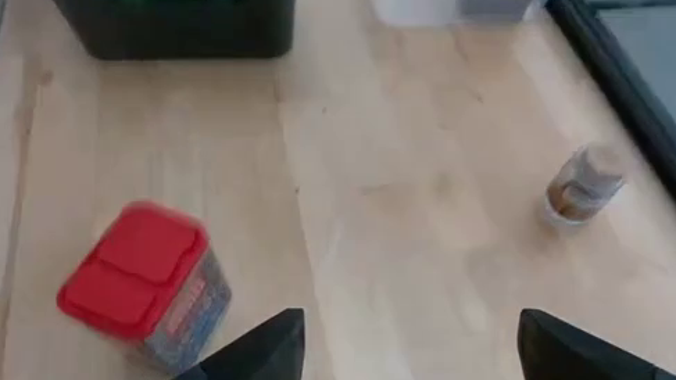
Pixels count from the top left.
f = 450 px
### Would swinging the camera right bring the jar closer to the middle of the image?
yes

### To get closer to the jar, which way should the gripper slide sideways in the camera's view, right or left?
right

